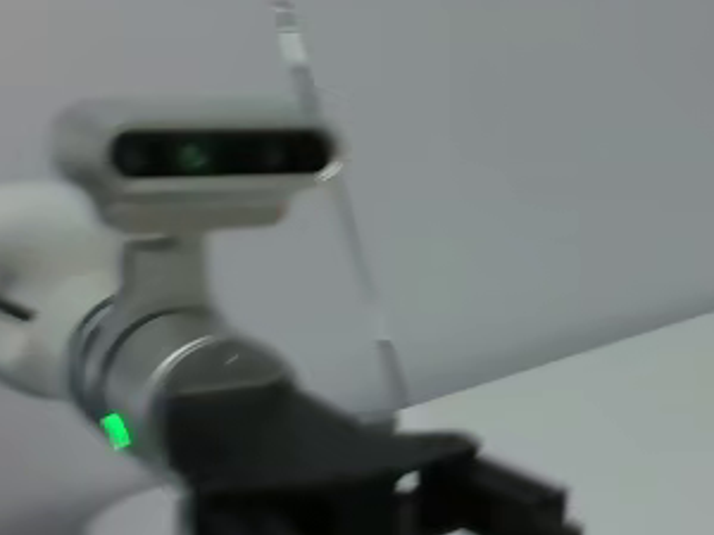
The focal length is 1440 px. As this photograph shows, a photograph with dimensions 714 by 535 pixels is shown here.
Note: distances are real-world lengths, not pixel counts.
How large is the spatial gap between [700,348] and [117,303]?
1.448 feet

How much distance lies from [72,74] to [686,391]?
38.7 centimetres

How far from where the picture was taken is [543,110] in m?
0.86

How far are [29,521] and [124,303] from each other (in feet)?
1.31

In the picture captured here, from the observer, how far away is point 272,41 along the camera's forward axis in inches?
32.57

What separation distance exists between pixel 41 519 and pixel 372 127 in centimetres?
31.0

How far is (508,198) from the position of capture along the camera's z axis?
875 mm

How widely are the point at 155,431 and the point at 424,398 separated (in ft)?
1.41

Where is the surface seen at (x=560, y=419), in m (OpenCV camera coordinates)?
(0.116, 0.087, 0.815)

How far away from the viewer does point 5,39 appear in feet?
2.64

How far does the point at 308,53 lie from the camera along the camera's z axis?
2.732 feet

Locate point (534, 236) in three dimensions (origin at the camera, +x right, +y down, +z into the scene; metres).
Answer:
(0.109, -0.019, 0.884)

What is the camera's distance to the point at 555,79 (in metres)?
0.86

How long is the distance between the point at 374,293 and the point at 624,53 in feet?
0.69

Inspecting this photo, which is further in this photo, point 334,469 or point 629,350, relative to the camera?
point 629,350

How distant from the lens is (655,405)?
0.80 meters

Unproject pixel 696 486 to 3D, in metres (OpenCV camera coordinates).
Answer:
(0.164, 0.106, 0.689)

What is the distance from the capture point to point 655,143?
878 mm

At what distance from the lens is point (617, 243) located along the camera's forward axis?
89.3 centimetres

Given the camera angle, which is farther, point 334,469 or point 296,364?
point 296,364
